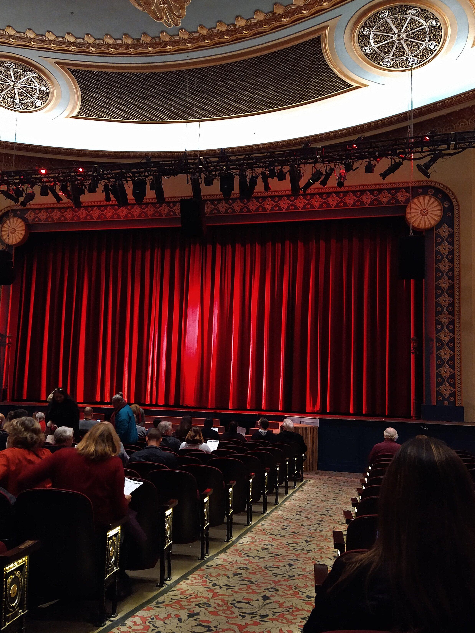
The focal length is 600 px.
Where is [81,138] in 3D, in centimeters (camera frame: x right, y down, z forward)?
(-362, -412, 1398)

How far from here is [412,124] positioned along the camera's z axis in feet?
37.9

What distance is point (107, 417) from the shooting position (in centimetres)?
1158

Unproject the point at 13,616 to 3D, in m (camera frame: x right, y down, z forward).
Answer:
(-0.89, 1.19, 2.35)

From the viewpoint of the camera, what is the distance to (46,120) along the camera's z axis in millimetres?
13849

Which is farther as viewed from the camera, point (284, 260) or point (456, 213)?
point (284, 260)

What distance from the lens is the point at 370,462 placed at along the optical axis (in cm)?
650

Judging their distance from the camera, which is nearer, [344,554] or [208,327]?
[344,554]

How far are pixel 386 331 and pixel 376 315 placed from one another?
415mm

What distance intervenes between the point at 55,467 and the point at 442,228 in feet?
32.5

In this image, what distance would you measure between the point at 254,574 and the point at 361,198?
9.24m

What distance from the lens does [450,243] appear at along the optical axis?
11.4 meters

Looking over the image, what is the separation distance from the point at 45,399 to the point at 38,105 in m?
6.73

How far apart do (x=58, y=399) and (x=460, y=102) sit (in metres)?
8.54

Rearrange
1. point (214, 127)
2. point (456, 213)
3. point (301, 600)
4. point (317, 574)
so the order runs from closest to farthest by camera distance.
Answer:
point (317, 574), point (301, 600), point (456, 213), point (214, 127)

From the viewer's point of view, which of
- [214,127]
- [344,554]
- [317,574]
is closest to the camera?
[344,554]

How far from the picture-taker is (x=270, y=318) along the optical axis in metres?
13.6

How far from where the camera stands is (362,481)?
5134 mm

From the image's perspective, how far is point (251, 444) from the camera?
7478mm

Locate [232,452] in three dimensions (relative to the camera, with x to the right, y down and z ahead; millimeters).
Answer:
(-54, 1396, 6151)

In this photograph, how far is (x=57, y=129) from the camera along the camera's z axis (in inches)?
549

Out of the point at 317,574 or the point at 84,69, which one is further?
the point at 84,69

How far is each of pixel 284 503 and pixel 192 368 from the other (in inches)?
277
